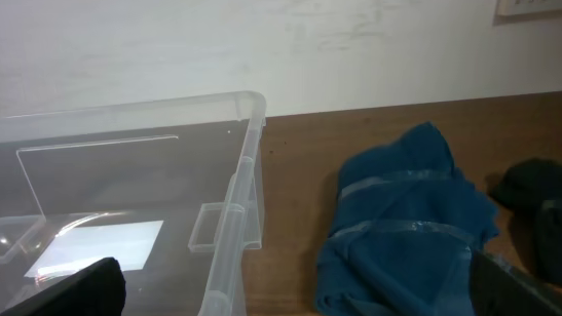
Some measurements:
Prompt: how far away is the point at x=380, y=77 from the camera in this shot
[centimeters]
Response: 58.7

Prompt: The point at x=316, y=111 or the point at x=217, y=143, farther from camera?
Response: point at x=316, y=111

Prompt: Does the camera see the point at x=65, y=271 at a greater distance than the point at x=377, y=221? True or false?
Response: True.

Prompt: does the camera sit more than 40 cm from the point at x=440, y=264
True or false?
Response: False.

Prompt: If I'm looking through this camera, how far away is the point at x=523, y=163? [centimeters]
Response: 36.0

